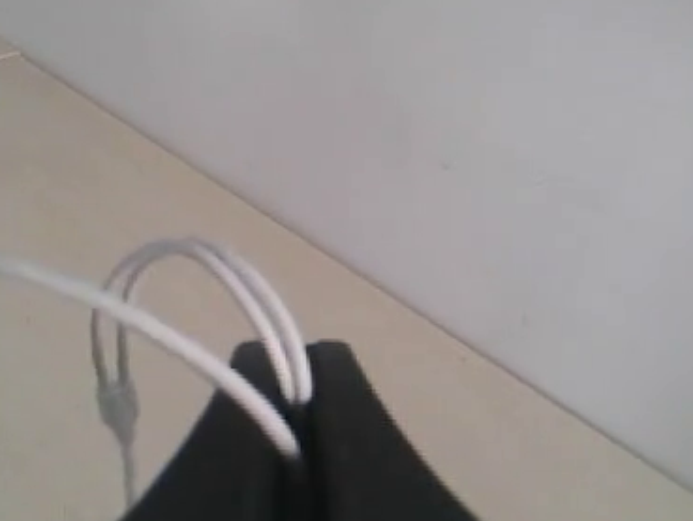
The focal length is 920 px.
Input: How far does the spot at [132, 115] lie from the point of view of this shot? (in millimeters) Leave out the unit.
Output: 840
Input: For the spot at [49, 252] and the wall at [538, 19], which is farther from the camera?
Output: spot at [49, 252]
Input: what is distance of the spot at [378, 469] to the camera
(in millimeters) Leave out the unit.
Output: 89
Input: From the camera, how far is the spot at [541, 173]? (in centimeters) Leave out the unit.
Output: 56.4
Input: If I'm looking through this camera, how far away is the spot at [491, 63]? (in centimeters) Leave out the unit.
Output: 55.0
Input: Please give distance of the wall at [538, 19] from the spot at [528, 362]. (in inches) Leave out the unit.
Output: 9.3
